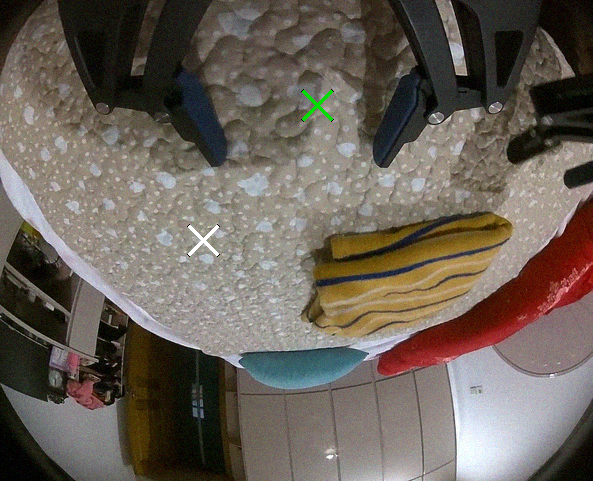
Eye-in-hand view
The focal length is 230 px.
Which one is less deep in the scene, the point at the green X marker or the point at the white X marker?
the point at the green X marker
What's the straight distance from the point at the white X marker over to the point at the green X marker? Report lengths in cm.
around 13.2 cm
